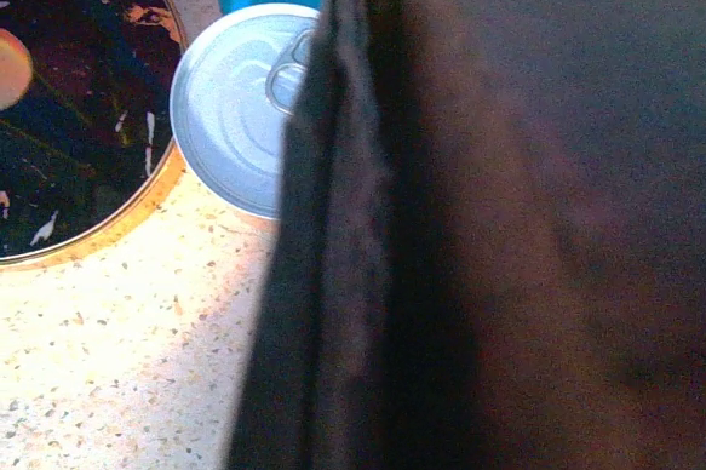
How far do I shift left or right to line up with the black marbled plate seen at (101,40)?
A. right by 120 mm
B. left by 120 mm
B.
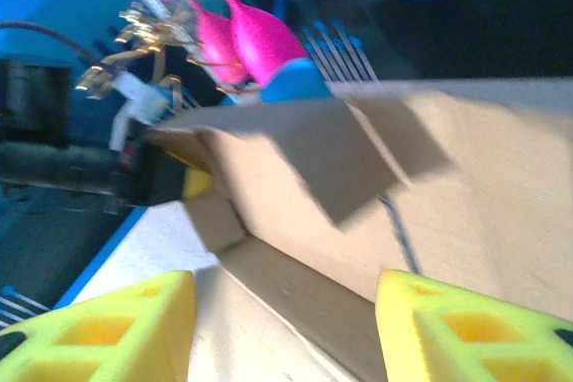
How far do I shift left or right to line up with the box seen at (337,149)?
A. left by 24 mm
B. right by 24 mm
B.
